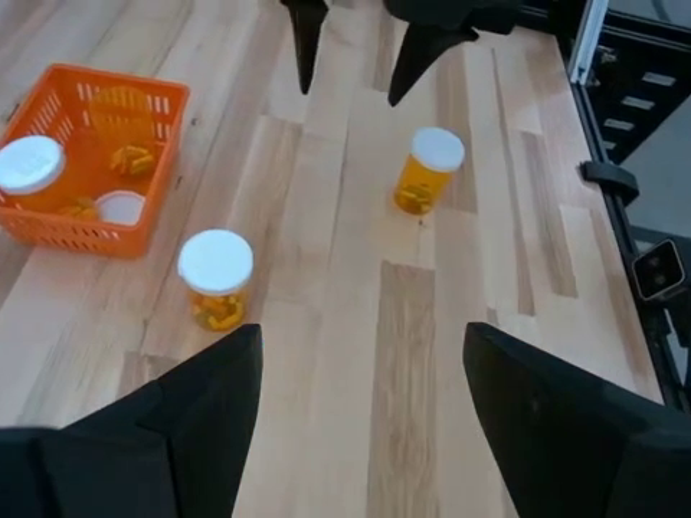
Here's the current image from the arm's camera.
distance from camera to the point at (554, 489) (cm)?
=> The camera is separated from the point at (554, 489) by 7.2 centimeters.
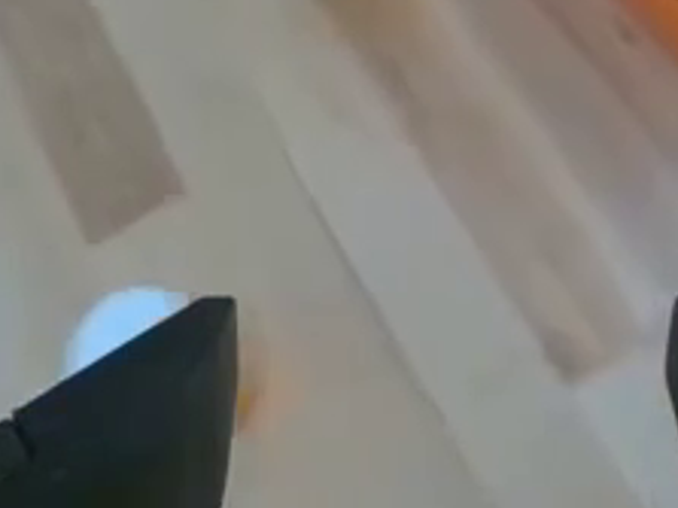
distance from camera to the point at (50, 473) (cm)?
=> The camera is separated from the point at (50, 473) by 6.7 centimeters.
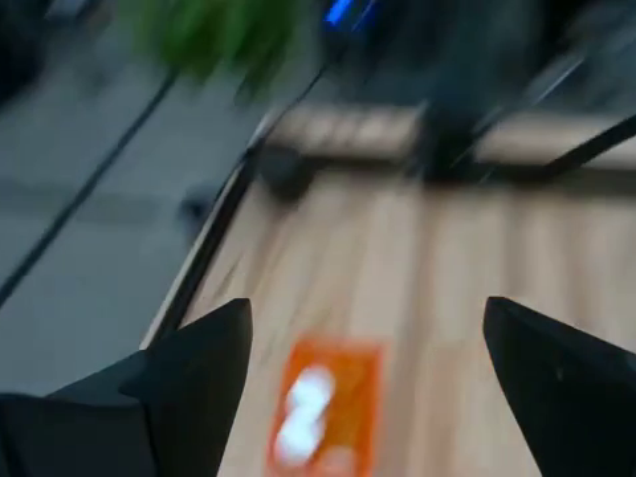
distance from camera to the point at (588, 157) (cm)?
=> The camera is separated from the point at (588, 157) by 64.8 centimeters.
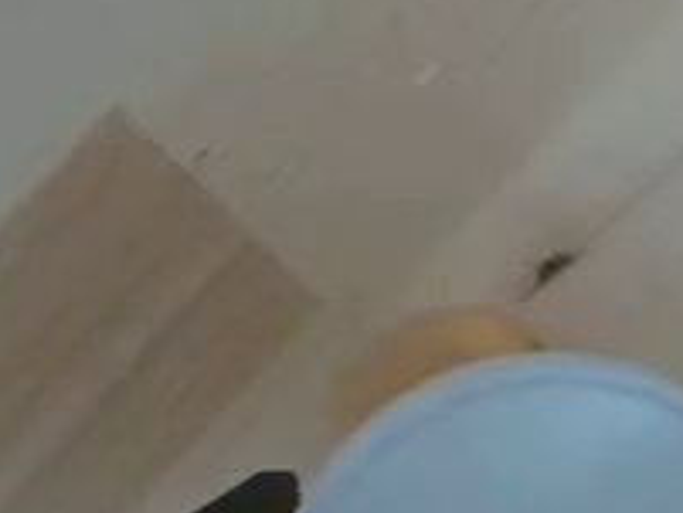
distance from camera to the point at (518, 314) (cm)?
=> The camera is separated from the point at (518, 314) by 14.7 centimeters.
